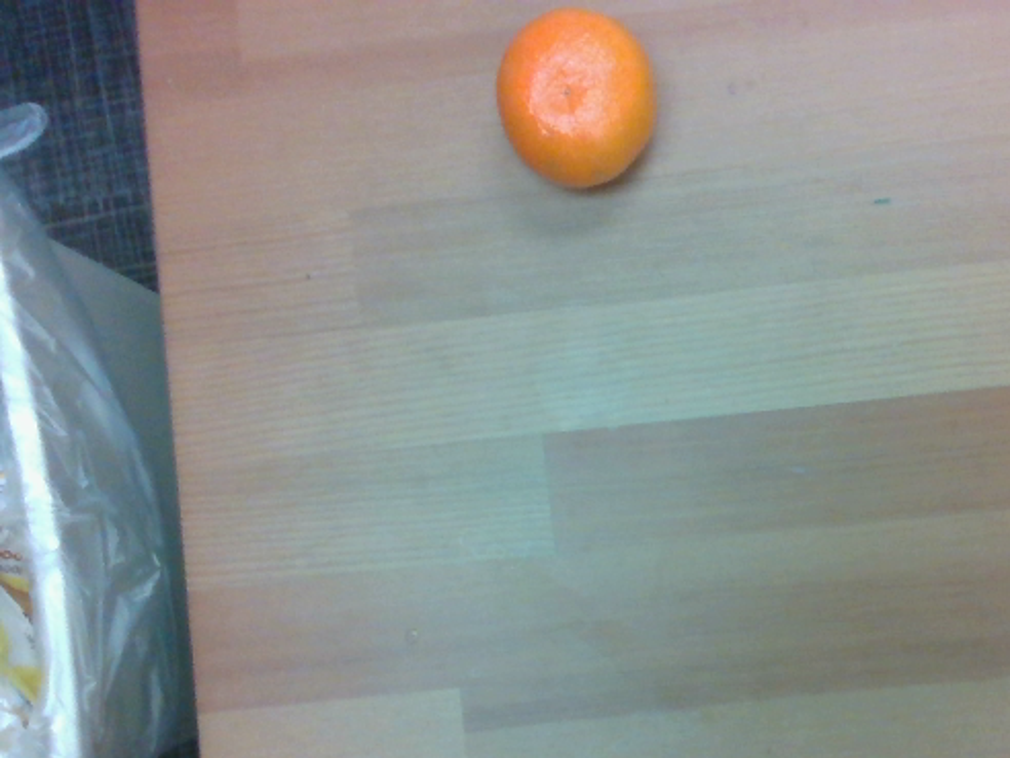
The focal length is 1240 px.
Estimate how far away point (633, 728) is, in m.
0.432
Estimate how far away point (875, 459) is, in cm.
43.5
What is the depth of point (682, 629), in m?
0.434
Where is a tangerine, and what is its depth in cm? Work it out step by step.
Pixel: (577, 93)
Opposite edges: (497, 98), (653, 98)
Size in the image = 653 − 497 = 156 px
Real size ≈ 5.2 cm
Distance from the camera = focal length × real size ÷ size in the image = 1240 × 5.2 ÷ 156 = 41.3 cm
